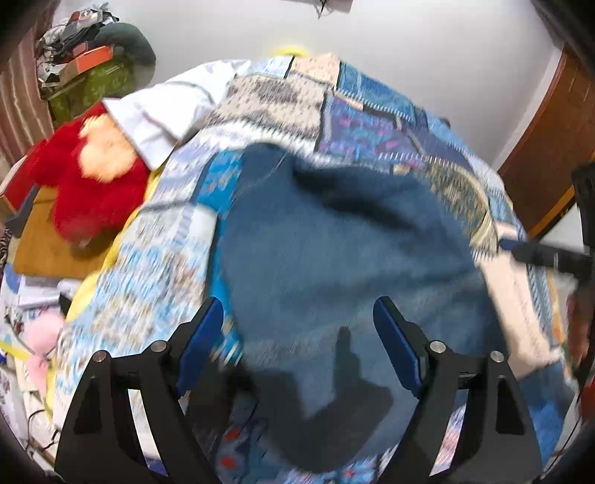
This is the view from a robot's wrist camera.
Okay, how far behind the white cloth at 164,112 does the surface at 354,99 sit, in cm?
18.8 centimeters.
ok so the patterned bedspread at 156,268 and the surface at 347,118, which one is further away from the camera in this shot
The surface at 347,118.
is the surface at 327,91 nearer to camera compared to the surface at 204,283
No.
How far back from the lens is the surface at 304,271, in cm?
16.0 centimeters.
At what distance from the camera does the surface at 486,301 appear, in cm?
14.8 centimeters.
